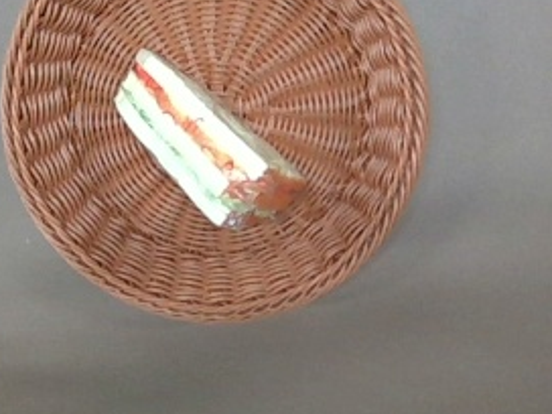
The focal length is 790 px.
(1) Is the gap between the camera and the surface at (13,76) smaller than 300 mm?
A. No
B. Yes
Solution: A.
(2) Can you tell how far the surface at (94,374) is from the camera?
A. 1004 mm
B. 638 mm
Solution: B.
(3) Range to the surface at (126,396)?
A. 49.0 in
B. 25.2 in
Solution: B.
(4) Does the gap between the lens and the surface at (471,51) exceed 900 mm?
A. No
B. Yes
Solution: A.
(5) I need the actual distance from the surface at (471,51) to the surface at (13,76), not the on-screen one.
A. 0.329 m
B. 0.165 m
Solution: A.
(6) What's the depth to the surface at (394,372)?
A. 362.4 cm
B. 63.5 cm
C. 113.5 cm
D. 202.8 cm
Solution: B.
